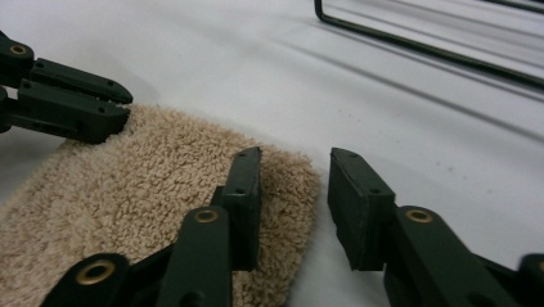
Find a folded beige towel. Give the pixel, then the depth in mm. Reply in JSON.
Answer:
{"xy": [148, 185], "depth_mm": 101}

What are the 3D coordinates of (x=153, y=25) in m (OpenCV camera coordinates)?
(-0.081, -0.088, 0.189)

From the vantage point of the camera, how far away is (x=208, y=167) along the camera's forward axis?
4.07 inches

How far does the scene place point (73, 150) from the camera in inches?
5.15

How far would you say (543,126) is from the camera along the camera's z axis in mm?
113

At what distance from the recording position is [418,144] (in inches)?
4.67

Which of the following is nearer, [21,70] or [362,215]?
[362,215]

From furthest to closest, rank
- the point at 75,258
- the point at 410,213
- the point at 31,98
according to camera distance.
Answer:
1. the point at 31,98
2. the point at 75,258
3. the point at 410,213

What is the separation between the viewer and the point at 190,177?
4.00 inches

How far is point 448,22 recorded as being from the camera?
14.6cm

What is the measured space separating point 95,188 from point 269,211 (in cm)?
6.6

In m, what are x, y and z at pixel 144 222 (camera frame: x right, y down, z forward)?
(-0.043, 0.024, 0.094)

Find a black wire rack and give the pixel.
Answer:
[417,48]

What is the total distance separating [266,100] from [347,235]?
8.4 centimetres

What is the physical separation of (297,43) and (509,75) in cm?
10.2

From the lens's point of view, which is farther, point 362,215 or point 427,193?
point 427,193

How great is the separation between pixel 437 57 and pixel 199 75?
0.125 m

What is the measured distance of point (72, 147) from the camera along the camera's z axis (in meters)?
0.133

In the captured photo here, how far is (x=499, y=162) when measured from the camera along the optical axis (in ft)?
0.359
